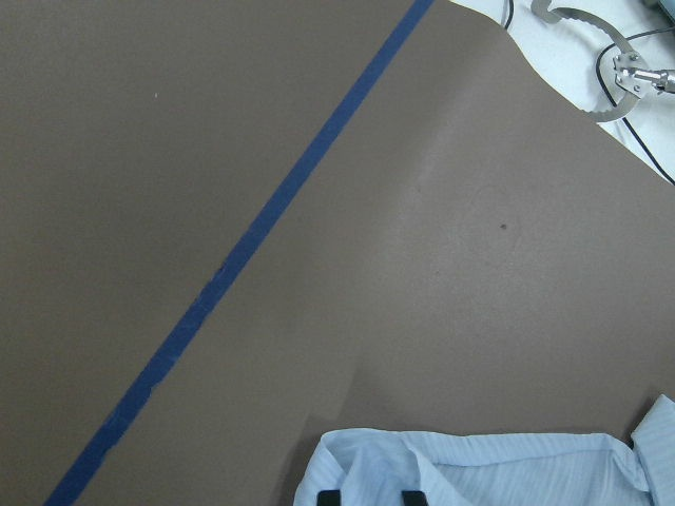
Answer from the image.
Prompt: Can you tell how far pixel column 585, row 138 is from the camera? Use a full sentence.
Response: In camera coordinates, pixel column 585, row 138 has a depth of 13.6 inches.

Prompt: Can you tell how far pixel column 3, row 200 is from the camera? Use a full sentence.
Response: In camera coordinates, pixel column 3, row 200 has a depth of 8.8 inches.

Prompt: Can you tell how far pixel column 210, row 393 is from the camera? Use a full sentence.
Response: In camera coordinates, pixel column 210, row 393 has a depth of 9.1 inches.

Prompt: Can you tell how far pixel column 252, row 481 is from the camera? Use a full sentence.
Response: In camera coordinates, pixel column 252, row 481 has a depth of 9.0 inches.

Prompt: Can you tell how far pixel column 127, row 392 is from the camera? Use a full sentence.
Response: In camera coordinates, pixel column 127, row 392 has a depth of 8.7 inches.

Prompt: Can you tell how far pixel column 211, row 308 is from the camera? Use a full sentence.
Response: In camera coordinates, pixel column 211, row 308 has a depth of 9.5 inches.

